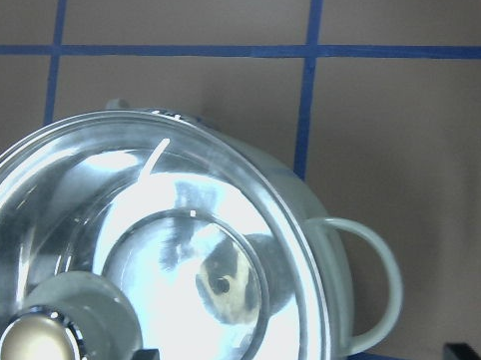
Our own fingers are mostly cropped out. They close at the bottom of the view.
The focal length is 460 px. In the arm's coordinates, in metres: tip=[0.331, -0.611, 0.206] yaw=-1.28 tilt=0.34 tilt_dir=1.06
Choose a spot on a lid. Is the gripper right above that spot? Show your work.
Lid: at (140, 199)
Where the gripper would land: (324, 323)
Gap right in the picture ≈ -0.135 m
Gap up in the picture ≈ 0.075 m
Picture right, in the arm's axes = (cos(yaw), sin(yaw)) = (cos(-1.28), sin(-1.28)) = (0.287, -0.958)
Picture up, in the arm's axes = (-sin(yaw), cos(yaw)) = (0.958, 0.287)
Move = gap right * picture right + gap up * picture up = -0.135 * (0.287, -0.958) + 0.075 * (0.958, 0.287) = (0.033, 0.151) m
Target = tip + move = (0.331, -0.611) + (0.033, 0.151) = (0.364, -0.460) m
Length of the move = sqrt(0.033^2 + 0.151^2) = 0.155 m
Lined up (within 0.02 m)? 0.155 >= 0.02, so no
